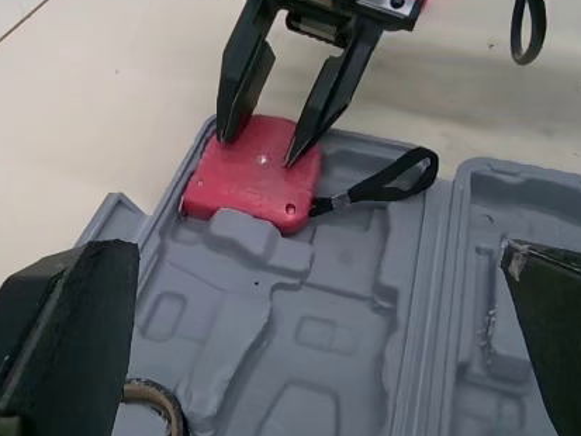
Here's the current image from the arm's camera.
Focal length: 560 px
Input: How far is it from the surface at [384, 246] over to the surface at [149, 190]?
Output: 0.124 m
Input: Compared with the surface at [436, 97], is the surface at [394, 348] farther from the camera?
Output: No
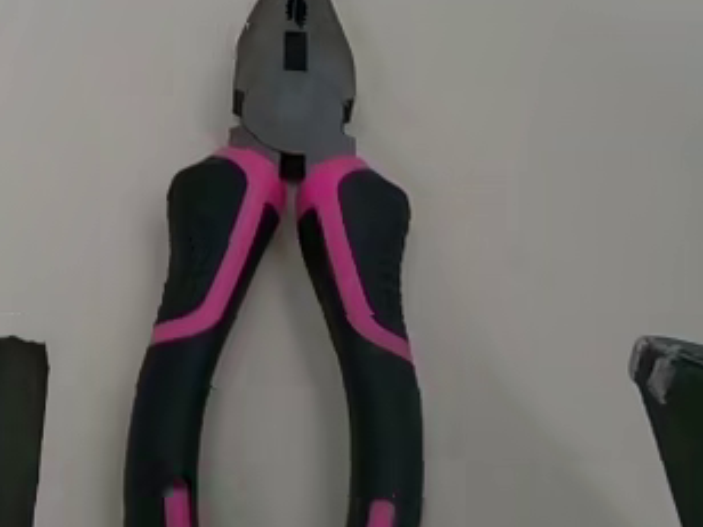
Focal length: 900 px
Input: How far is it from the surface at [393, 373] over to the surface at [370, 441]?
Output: 0.014 m
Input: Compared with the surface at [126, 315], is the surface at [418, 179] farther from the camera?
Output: Yes
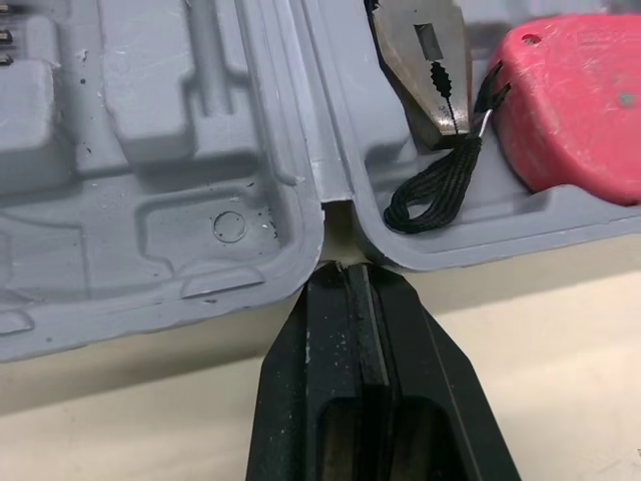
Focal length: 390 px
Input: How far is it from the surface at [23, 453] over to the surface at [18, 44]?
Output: 0.103 m
